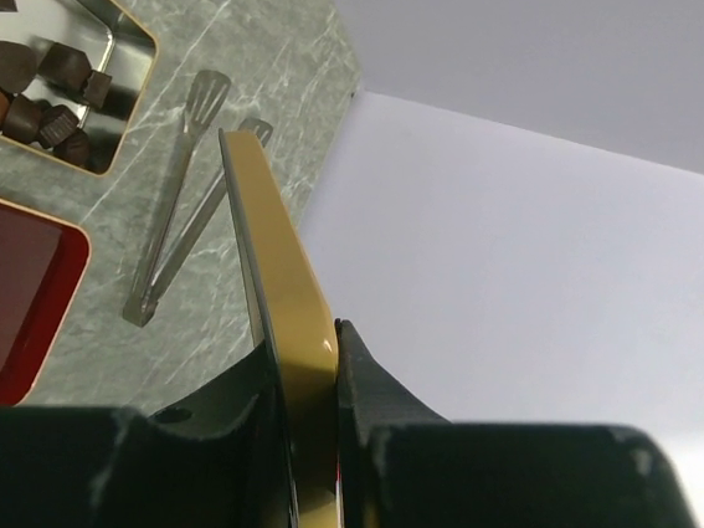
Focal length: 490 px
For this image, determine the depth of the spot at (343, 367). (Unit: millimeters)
About 101 millimeters.
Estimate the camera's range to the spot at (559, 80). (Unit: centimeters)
Maybe 66.0 centimeters.
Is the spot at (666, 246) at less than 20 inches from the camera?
No
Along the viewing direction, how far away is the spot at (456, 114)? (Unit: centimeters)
Roughly 85.7 centimeters.
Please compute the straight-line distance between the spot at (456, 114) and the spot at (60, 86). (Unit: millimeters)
Just about 661 millimeters.
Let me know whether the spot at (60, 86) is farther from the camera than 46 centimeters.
No
